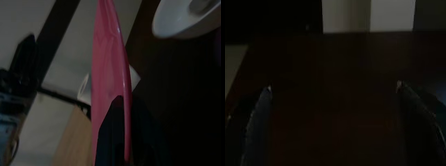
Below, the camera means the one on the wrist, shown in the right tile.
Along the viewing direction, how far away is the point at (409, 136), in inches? 3.8
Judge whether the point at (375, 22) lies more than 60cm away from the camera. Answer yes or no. Yes.
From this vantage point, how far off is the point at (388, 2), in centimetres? 101.3
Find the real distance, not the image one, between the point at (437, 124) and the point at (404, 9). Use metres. 0.983
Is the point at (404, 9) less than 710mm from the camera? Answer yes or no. No.
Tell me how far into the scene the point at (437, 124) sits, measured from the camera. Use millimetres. 84
